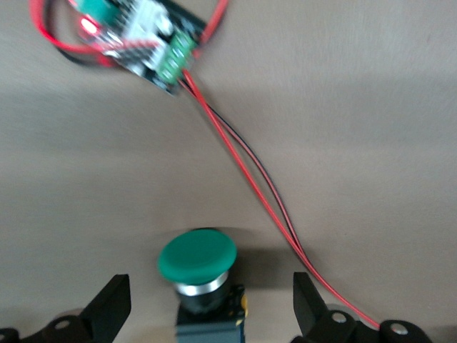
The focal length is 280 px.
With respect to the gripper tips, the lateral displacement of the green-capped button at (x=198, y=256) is 0.005 metres to the left.
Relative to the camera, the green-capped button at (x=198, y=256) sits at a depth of 0.136 metres.
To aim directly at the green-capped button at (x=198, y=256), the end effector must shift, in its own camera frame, up.
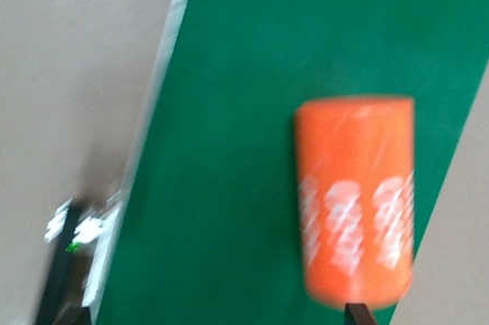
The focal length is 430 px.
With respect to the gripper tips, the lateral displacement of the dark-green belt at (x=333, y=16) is 0.047 metres to the right.
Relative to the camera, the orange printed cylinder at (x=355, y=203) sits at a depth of 0.173 metres.
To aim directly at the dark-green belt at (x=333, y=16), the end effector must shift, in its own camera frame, up.
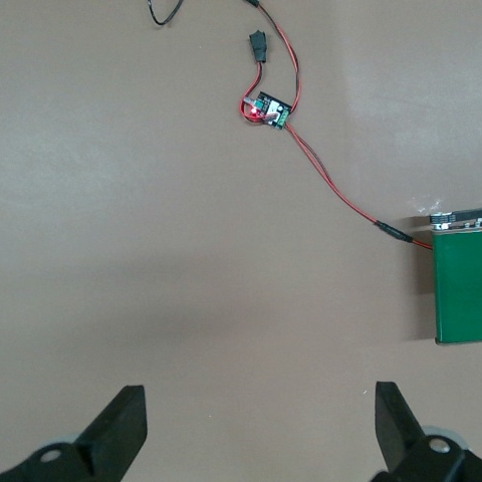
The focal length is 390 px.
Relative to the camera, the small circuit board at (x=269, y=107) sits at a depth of 0.532 metres.
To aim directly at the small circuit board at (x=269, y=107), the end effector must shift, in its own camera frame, up.
